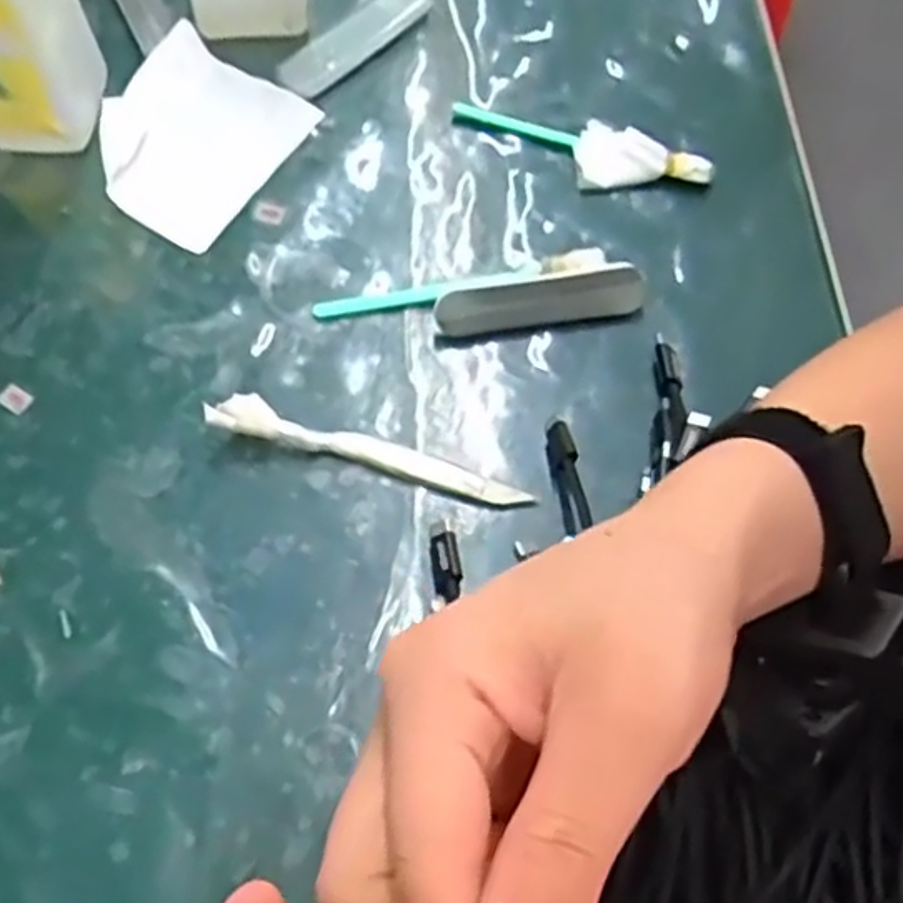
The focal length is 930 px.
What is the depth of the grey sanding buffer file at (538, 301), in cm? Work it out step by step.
Endpoints: (432, 314), (644, 287)
True size ≈ 8.6 cm
Size in the image = √((644 − 432)² + (314 − 287)²) = 214 px
Distance from the camera = focal length × true size ÷ size in the image = 930 × 8.6 ÷ 214 = 37.4 cm
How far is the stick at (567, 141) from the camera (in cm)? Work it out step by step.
Endpoints: (457, 123), (714, 165)
True size ≈ 11.4 cm
Size in the image = √((714 − 457)² + (165 − 123)²) = 260 px
Distance from the camera = focal length × true size ÷ size in the image = 930 × 11.4 ÷ 260 = 40.8 cm
